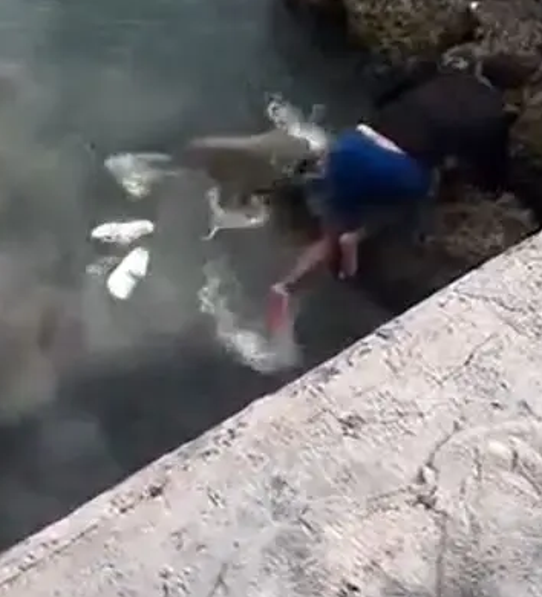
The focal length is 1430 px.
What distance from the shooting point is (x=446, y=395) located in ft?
11.5

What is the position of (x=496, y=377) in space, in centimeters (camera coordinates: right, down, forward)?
(56, 20, 357)

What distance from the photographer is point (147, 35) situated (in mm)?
6804

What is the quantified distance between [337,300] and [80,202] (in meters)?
1.16

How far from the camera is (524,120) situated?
612cm

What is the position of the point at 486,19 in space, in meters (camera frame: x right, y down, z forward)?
(0.98, -1.28, 6.51)

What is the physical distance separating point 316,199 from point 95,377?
1135mm

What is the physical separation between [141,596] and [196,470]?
345 millimetres

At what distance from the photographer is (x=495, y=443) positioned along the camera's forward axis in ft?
11.2

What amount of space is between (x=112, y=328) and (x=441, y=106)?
5.59 feet

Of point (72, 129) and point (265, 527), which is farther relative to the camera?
point (72, 129)

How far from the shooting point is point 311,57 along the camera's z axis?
22.5 ft

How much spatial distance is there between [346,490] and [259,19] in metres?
4.17

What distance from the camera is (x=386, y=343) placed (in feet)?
11.9

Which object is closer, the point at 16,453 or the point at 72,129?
the point at 16,453

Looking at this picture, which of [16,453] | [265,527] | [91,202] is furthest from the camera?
[91,202]

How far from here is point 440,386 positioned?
11.6 feet

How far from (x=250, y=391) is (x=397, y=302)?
728 millimetres

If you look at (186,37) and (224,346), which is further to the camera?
(186,37)

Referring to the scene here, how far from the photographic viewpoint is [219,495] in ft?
10.7

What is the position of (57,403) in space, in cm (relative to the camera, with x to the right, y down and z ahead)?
(-77, 38, 519)

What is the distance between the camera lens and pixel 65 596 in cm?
309

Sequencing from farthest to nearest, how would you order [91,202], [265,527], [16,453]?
[91,202] > [16,453] > [265,527]
